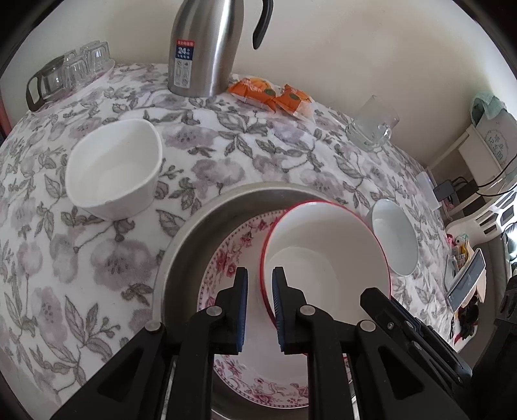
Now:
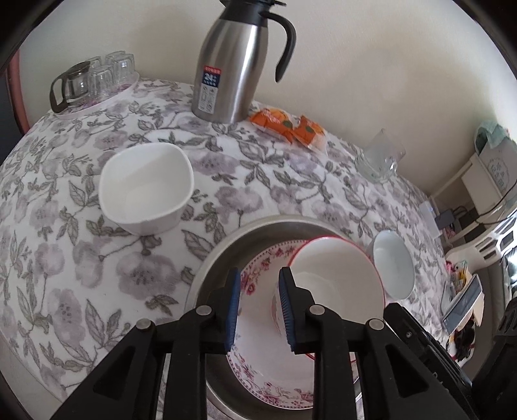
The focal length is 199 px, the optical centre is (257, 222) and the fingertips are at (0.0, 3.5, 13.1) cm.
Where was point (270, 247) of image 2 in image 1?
[250, 219]
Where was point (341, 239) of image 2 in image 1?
[333, 205]
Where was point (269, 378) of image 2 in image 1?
[260, 373]
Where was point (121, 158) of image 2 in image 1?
[90, 140]
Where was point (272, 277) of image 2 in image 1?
[255, 254]
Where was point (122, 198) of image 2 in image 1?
[91, 183]
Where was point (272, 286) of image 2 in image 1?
[256, 265]
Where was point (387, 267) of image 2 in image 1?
[388, 239]
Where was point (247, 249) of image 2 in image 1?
[225, 224]
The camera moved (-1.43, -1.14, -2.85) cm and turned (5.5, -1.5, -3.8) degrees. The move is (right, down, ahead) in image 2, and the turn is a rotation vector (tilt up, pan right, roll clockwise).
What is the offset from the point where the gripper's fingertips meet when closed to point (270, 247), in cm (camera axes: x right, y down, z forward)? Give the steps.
Match in image 1: (250, 219)
Lens distortion: small
Without the rotation = (250, 219) rotated by (-5.5, 1.5, 3.8) degrees = (255, 238)
Disparity in x = 255 - 270 = -15 px
Pixels from centre = 255 - 257 = -2 px
Depth = (focal length * move right - pixels from centre * move ahead) / disparity = (199 * (-1.43) - (-2) * (-2.85)) / (-15) = (-284.57 - 5.7) / (-15) = -290.27 / (-15) = 19.4 cm
Right of the camera = (x - centre x) * depth / focal length = (270 - 257) * 19.4 / 199 = 1.3 cm
Down from the camera = (y - centre y) * depth / focal length = (247 - 222) * 19.4 / 199 = 2.4 cm
Offset = (right, down, depth) - fingertips = (1.3, 2.4, 19.4) - (0.0, 3.5, 13.1) = (1.3, -1.1, 6.3) cm
Would closing now pinch that exact spot? no
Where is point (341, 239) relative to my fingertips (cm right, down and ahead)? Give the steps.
Match in image 1: (333, 205)
Lens distortion: too large to triangulate
Depth ≈ 17.2 cm
Right of the camera ≈ 7.7 cm
Down from the camera ≈ 1.6 cm
Offset = (right, down, depth) - fingertips = (7.7, 1.6, 17.2) - (0.0, 3.5, 13.1) = (7.7, -1.9, 4.1) cm
Would closing now pinch that exact spot? no
